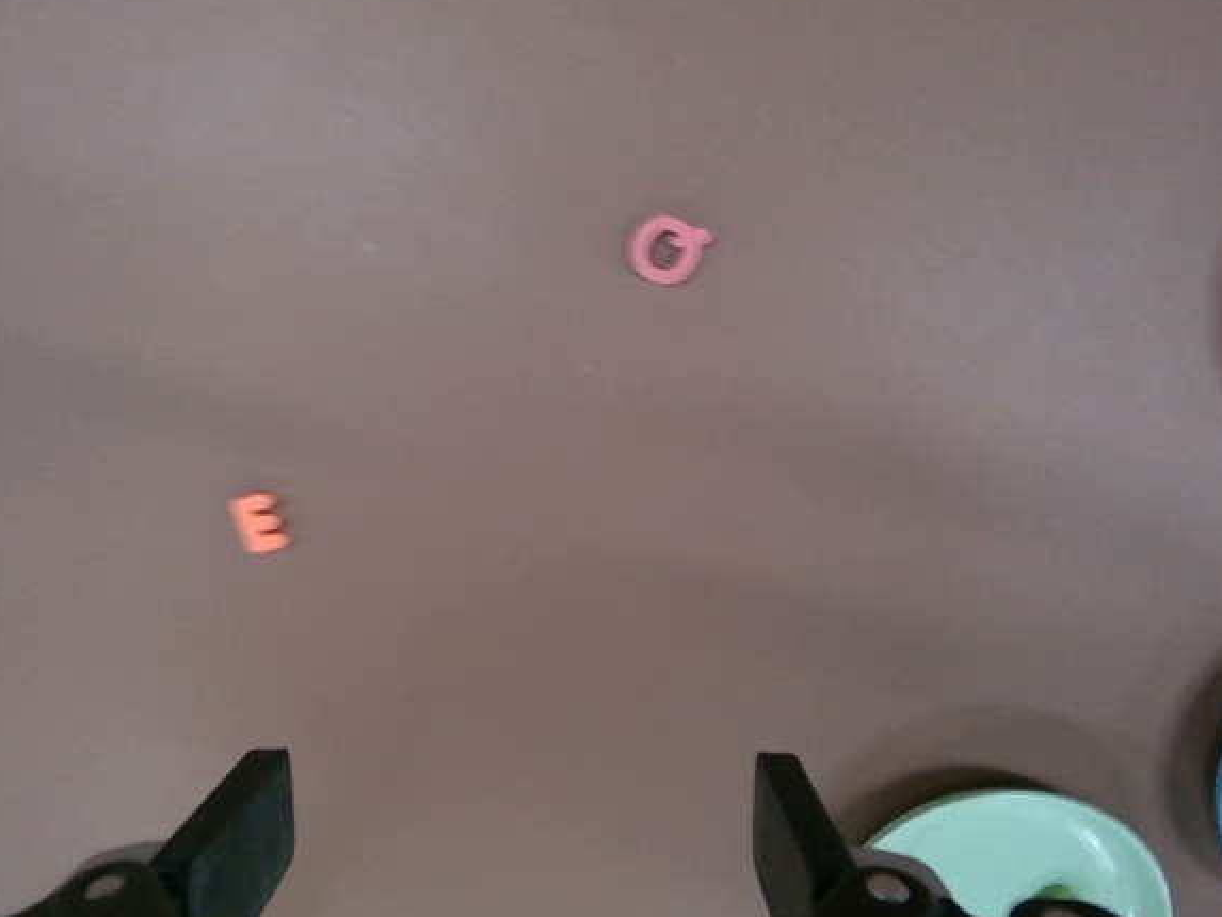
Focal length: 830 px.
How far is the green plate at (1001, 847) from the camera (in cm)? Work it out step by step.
Real size ≈ 16.5 cm
Opposite edges: (876, 835), (1164, 884)
Size in pixels = √((1164 − 876)² + (884 − 835)²) = 292 px
Distance from the camera = focal length × real size ÷ size in pixels = 830 × 16.5 ÷ 292 = 46.9 cm
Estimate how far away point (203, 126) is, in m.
0.407
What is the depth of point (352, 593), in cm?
46.9
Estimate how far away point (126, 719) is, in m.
0.495
